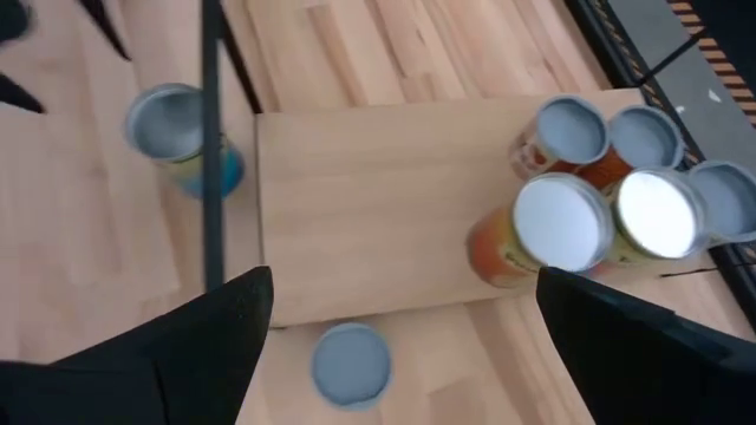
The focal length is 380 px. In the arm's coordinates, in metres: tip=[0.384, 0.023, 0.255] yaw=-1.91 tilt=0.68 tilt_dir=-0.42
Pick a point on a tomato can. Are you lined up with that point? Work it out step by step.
Tomato can: at (560, 143)
Going straight down, the gripper lands at: (369, 321)
Gap right in the image ≈ 0.160 m
Gap up in the image ≈ 0.144 m
Image right, in the arm's axes = (cos(yaw), sin(yaw)) = (cos(-1.91), sin(-1.91)) = (-0.333, -0.943)
Image up, in the arm's axes = (-sin(yaw), cos(yaw)) = (0.943, -0.333)
Move = gap right * image right + gap up * image up = 0.160 * (-0.333, -0.943) + 0.144 * (0.943, -0.333) = (0.083, -0.199) m
Target = tip + move = (0.384, 0.023) + (0.083, -0.199) = (0.467, -0.176) m
Length of the move = sqrt(0.083^2 + (-0.199)^2) = 0.216 m
Lined up (within 0.02 m)? 0.216 >= 0.02, so no
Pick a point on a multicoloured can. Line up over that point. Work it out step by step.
Multicoloured can: at (163, 118)
Going straight down, the gripper lands at: (369, 321)
Gap right in the image ≈ -0.170 m
Gap up in the image ≈ 0.151 m
Image right, in the arm's axes = (cos(yaw), sin(yaw)) = (cos(-1.91), sin(-1.91)) = (-0.333, -0.943)
Image up, in the arm's axes = (-sin(yaw), cos(yaw)) = (0.943, -0.333)
Move = gap right * image right + gap up * image up = -0.170 * (-0.333, -0.943) + 0.151 * (0.943, -0.333) = (0.199, 0.110) m
Target = tip + move = (0.384, 0.023) + (0.199, 0.110) = (0.583, 0.133) m
Length of the move = sqrt(0.199^2 + 0.110^2) = 0.227 m
Lined up before the move (within 0.02 m)? 0.227 >= 0.02, so no
